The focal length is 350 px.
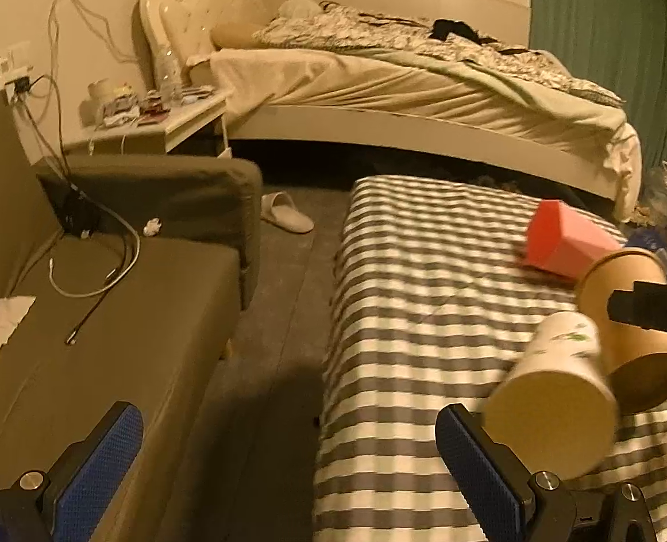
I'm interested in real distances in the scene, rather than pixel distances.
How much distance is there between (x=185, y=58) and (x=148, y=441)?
1.368 m

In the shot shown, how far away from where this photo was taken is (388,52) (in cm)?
111.8

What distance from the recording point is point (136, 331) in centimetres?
45.9

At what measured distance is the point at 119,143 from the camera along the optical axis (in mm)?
754

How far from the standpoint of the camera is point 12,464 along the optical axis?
0.259m

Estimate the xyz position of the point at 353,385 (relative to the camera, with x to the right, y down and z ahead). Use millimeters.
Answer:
(12, 64, 193)

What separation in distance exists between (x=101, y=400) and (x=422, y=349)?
0.404 m

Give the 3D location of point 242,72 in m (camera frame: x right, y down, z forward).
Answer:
(-0.312, -0.754, 1.146)

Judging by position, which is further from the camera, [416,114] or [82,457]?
[416,114]

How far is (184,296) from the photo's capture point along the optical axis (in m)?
0.524

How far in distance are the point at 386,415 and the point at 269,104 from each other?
1.264 meters

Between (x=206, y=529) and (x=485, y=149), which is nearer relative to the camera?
(x=206, y=529)

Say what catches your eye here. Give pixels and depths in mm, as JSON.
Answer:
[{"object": "grey sofa", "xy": [14, 285], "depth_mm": 507}]

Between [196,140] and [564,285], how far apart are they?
1.122 meters

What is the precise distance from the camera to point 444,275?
270 millimetres

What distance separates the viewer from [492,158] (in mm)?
1225

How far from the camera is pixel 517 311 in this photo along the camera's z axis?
0.808 feet

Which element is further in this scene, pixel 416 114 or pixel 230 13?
pixel 230 13
